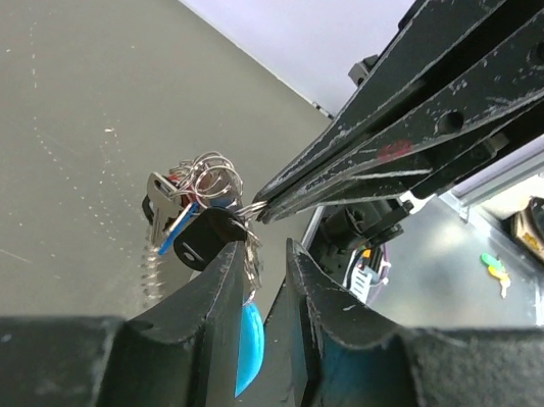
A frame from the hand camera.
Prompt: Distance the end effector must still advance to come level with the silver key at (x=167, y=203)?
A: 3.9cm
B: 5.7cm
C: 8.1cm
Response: A

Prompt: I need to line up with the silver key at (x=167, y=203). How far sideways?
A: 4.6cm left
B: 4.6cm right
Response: A

